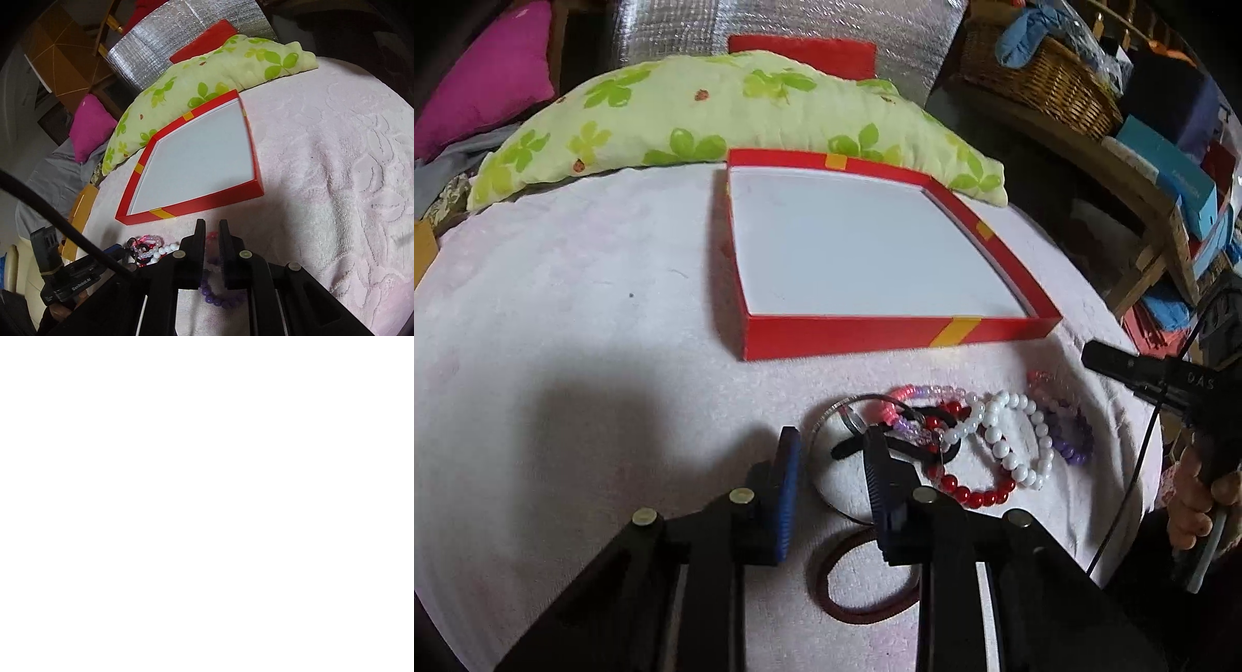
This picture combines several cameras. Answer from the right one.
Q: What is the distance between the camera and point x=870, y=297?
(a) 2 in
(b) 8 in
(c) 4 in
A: b
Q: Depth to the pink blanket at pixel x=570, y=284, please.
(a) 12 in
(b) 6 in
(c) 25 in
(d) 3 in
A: b
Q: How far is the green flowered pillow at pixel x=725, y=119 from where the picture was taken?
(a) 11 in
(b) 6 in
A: a
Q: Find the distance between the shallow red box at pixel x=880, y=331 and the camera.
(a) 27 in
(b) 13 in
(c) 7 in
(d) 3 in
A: c
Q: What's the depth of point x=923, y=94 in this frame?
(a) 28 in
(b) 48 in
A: a
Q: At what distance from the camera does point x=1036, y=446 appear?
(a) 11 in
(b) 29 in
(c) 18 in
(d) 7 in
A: d
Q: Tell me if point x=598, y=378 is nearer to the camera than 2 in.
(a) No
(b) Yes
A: a
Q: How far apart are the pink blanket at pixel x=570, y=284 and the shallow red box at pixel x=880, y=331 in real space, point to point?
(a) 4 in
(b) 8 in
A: b
